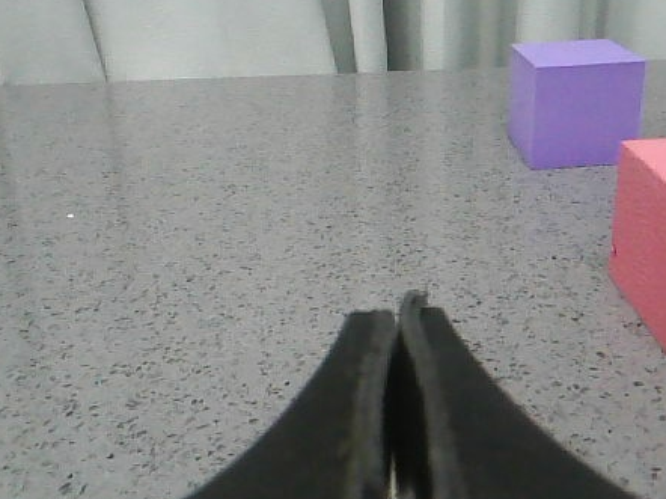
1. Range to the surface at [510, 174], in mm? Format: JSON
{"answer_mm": 404}
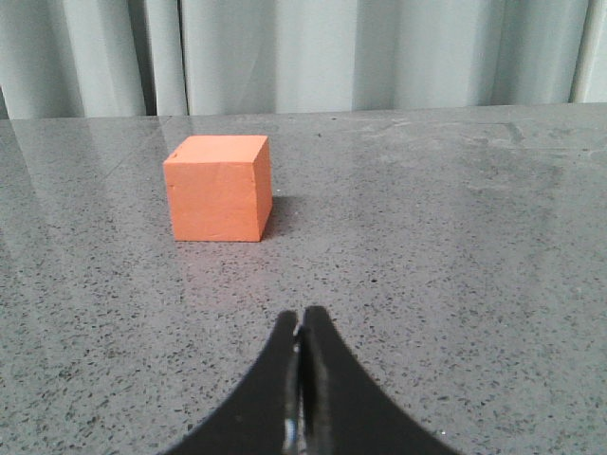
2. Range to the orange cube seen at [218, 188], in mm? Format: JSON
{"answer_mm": 310}
